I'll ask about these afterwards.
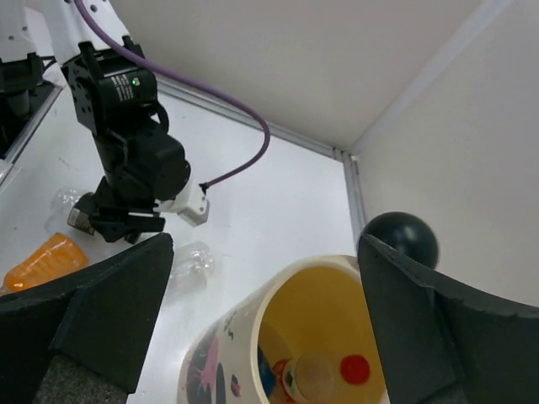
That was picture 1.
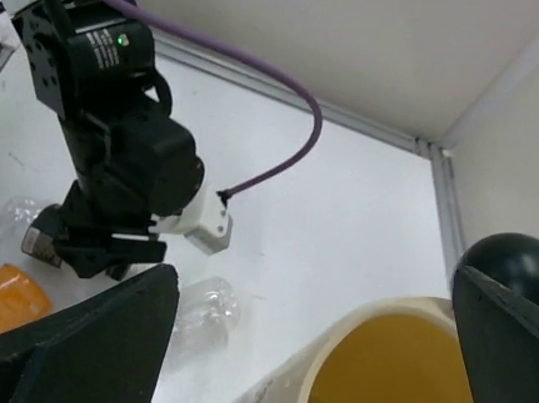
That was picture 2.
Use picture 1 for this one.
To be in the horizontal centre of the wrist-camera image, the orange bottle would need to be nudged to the right.
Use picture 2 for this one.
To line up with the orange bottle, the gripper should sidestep left.
